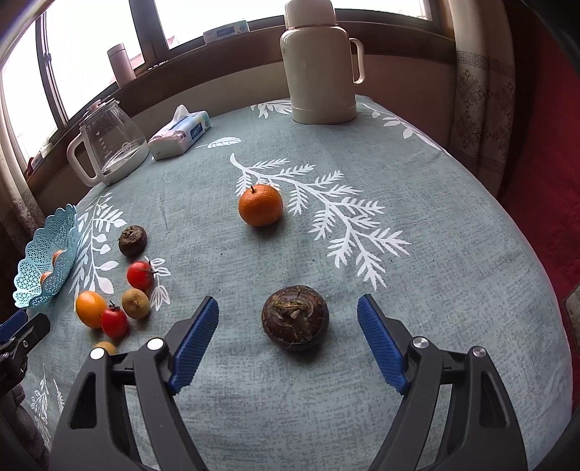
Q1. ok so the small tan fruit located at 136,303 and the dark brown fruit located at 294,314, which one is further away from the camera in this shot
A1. The small tan fruit

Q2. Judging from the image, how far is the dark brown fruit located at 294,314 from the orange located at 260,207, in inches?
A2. 3.9 inches

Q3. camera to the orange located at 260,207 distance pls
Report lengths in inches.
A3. 7.3 inches

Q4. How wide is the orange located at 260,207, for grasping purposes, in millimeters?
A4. 39 millimeters

